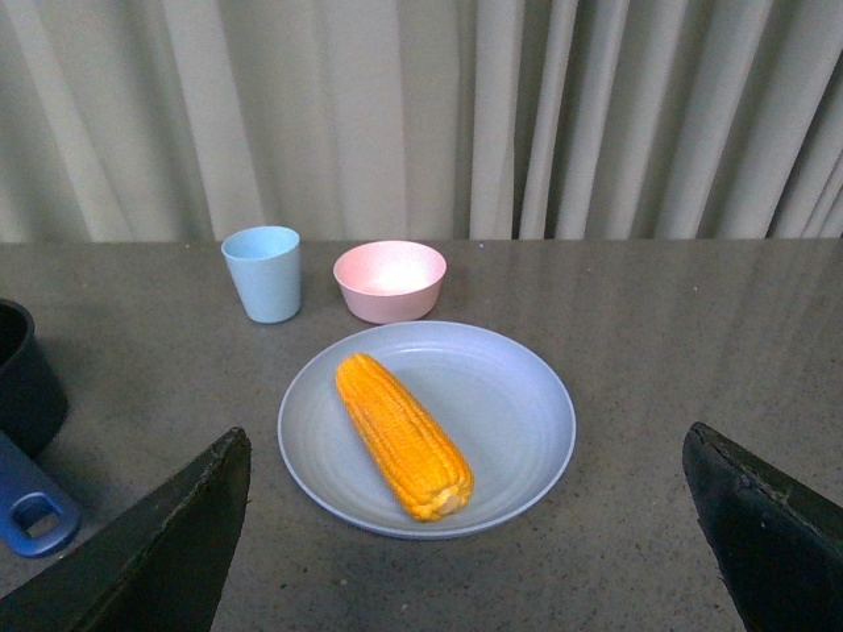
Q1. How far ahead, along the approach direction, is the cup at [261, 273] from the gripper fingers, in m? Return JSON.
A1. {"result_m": 0.390}

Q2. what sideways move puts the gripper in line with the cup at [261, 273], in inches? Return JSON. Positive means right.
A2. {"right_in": -6.5}

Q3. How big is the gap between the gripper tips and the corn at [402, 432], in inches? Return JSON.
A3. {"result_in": 10.3}

